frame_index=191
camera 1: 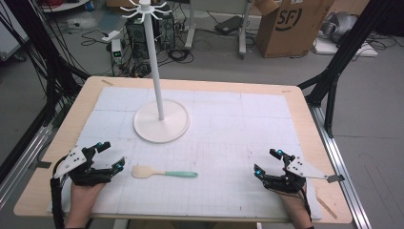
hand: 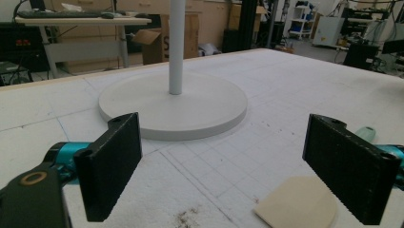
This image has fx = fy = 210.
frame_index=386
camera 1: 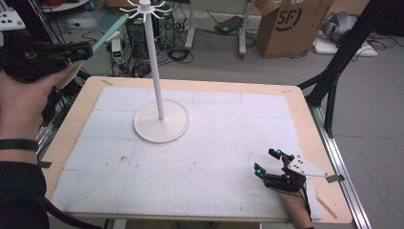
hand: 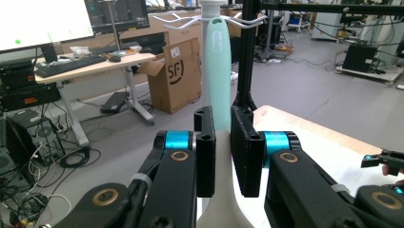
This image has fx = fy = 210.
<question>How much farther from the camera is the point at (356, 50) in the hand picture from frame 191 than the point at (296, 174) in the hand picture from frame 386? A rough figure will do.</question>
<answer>2.67 meters</answer>
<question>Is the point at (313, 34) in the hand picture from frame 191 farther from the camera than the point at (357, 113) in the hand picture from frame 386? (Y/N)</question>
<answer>Y</answer>
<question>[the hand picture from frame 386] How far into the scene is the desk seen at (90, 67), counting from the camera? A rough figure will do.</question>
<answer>about 1.43 meters</answer>
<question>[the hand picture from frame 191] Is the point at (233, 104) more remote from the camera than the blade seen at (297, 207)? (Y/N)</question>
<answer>Y</answer>
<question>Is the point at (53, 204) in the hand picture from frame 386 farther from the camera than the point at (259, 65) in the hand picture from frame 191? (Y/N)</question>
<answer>Y</answer>
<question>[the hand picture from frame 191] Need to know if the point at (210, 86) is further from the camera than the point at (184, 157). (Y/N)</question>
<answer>Y</answer>
